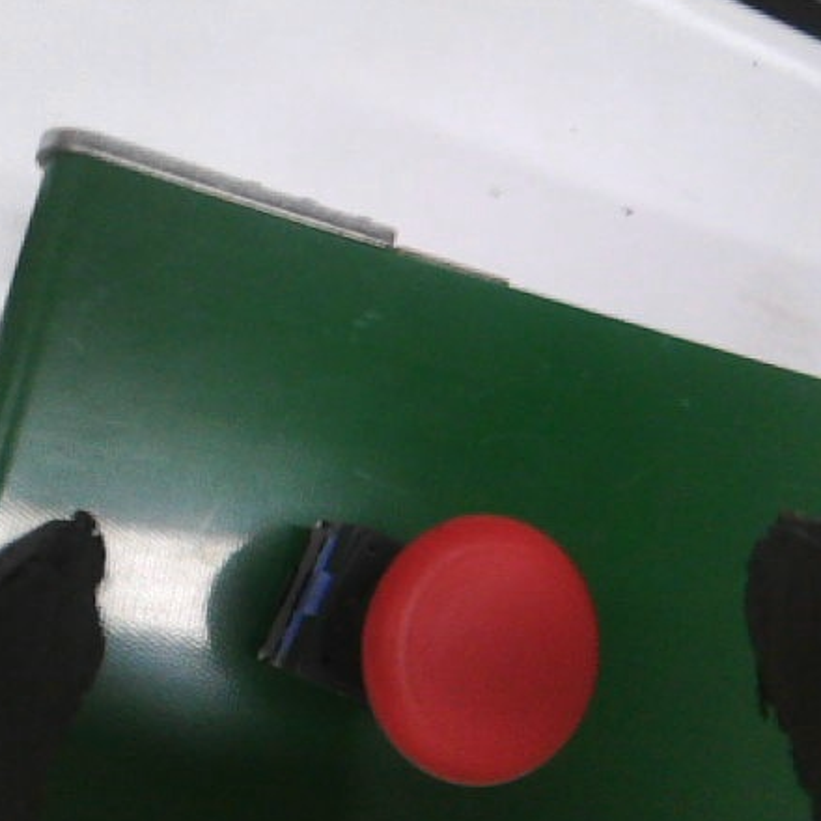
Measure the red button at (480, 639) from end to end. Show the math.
Real size ≈ 4.2 cm
Edge pixels: (480, 515), (480, 784)
Size in pixels = 784 - 515 = 269 px
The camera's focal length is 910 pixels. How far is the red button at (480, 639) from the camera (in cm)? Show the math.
Distance = focal length * real size / size in pixels = 910 * 4.2 / 269 = 14.2 cm
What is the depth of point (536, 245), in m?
0.32
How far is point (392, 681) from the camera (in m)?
0.14
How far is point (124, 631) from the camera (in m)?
0.19
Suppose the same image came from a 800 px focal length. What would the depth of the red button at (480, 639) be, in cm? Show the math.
Distance = focal length * real size / size in pixels = 800 * 4.2 / 269 = 12.5 cm
